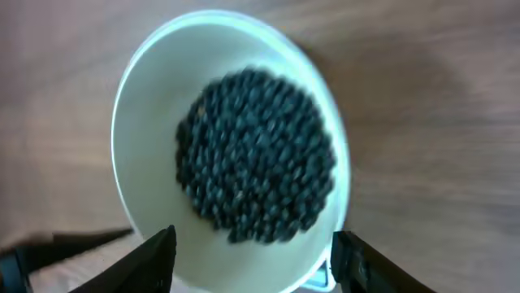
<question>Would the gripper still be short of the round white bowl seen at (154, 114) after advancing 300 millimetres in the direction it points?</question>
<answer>no</answer>
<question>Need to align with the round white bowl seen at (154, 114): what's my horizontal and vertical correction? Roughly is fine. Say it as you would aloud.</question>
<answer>eighty-six millimetres left; five millimetres up</answer>
